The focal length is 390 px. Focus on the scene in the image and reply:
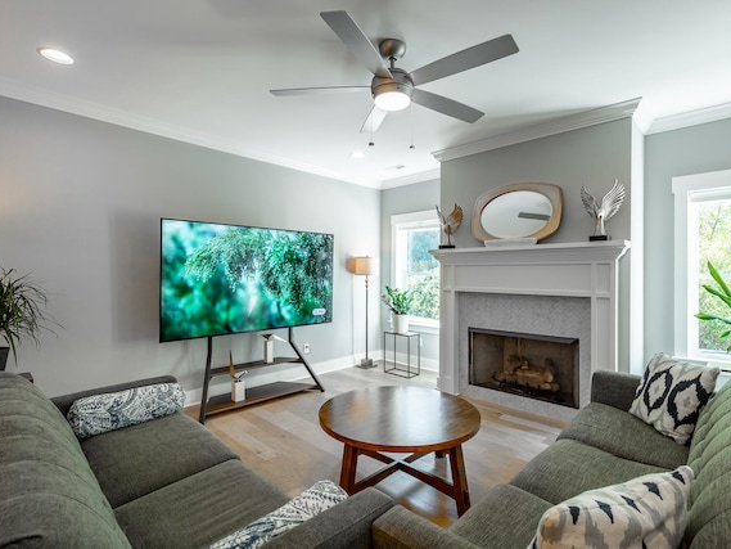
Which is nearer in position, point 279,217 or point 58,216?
point 58,216

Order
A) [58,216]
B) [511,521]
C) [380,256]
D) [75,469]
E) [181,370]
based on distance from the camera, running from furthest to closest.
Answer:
[380,256] > [181,370] > [58,216] > [511,521] > [75,469]

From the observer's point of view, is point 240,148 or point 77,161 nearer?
point 77,161

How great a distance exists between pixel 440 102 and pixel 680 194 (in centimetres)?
234

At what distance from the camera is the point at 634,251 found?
3.08 meters

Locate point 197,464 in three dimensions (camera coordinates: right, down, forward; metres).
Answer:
(-0.74, 0.83, 1.72)

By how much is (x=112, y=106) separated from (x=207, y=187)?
0.99 m

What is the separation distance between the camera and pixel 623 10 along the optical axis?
1922mm

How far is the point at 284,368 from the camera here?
455 cm

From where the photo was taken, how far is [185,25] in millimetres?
2133

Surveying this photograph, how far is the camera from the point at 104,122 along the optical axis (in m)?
3.28

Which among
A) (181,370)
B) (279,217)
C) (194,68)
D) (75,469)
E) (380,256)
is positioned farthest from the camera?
(380,256)

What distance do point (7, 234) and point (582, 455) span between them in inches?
154

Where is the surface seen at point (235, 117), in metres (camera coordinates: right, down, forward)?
(-1.11, -1.34, 3.36)

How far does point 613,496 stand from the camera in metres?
0.85

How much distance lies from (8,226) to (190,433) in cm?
224

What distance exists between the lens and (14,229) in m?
2.90

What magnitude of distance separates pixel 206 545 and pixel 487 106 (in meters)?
3.23

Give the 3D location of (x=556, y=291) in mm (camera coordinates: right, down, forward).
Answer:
(1669, 146, 3344)

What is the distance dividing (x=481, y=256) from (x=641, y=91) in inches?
69.7

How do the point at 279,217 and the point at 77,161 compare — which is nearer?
the point at 77,161

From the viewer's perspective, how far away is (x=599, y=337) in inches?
122

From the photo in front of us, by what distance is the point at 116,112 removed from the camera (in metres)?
3.28
